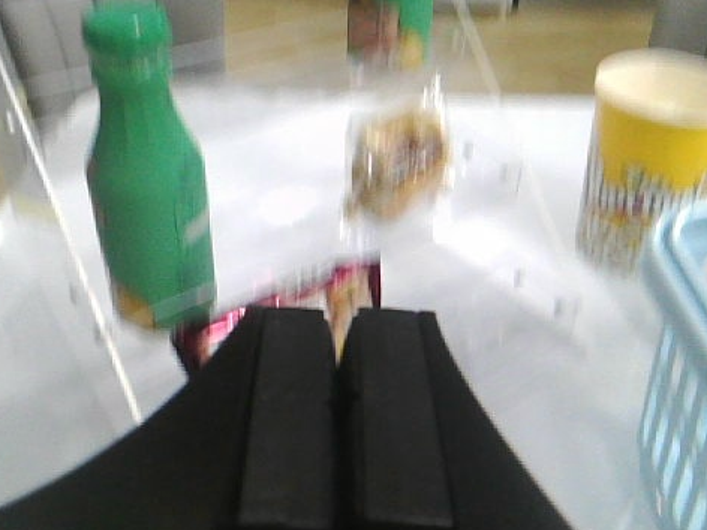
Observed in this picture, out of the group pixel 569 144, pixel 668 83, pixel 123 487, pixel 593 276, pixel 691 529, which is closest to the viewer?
pixel 123 487

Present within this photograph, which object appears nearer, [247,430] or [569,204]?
[247,430]

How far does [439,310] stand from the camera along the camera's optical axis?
0.639 meters

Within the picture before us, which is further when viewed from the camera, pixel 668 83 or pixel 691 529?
pixel 668 83

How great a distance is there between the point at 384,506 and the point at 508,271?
62.4cm

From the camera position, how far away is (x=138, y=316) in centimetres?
44.9

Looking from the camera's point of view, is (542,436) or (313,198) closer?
(542,436)

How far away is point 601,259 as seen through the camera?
682 mm

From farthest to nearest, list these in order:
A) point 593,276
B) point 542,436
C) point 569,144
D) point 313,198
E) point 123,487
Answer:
1. point 569,144
2. point 313,198
3. point 593,276
4. point 542,436
5. point 123,487

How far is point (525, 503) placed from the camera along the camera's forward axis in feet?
0.254

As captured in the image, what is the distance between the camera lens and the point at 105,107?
14.73 inches

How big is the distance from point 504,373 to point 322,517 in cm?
52.8

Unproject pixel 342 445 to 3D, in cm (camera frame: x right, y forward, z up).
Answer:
(-0.1, 9.0, -2.1)

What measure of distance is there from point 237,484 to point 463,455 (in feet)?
0.081

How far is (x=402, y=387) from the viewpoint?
0.094 m

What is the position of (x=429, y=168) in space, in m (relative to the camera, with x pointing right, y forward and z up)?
(0.056, 0.535, 0.071)

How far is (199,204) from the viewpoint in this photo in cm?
41.9

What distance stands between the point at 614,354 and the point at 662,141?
0.173 m

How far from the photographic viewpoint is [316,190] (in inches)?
30.65

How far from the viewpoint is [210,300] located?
1.502ft

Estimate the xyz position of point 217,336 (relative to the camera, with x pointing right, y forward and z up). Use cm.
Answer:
(-7.8, 42.6, -4.0)

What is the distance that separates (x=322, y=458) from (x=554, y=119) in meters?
0.893
